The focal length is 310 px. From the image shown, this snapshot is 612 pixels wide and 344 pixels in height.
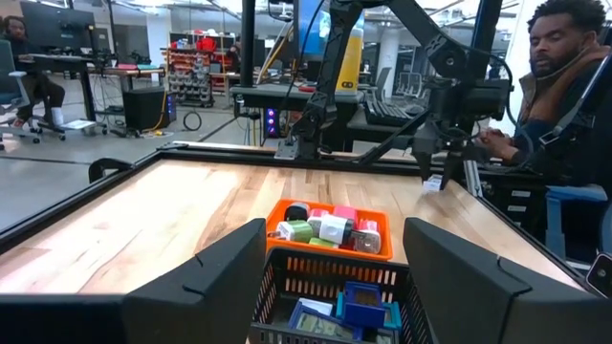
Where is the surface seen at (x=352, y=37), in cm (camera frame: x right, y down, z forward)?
(14.4, -45.0, 101.3)

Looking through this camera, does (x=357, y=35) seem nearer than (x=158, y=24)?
Yes

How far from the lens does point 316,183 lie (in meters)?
0.663

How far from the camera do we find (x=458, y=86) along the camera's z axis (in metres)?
0.581

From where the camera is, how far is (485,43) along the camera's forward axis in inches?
25.58

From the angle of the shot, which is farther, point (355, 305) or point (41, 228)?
point (41, 228)

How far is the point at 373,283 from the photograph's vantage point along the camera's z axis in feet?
1.042

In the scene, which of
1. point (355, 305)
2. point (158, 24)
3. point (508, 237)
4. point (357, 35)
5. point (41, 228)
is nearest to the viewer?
point (355, 305)

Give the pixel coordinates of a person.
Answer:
[564,86]

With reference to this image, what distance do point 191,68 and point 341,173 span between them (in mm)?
4093

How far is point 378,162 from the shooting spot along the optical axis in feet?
2.554

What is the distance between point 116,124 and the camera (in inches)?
155.42

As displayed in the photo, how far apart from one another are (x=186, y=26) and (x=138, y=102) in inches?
52.81

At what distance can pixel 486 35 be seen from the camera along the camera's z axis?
2.115ft

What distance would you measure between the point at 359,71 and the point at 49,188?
261.9 cm

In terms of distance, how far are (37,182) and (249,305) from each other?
127.13 inches

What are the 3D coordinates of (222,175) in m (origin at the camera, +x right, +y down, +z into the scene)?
(-0.188, 0.001, 0.675)

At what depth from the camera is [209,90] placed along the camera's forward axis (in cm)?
429.5
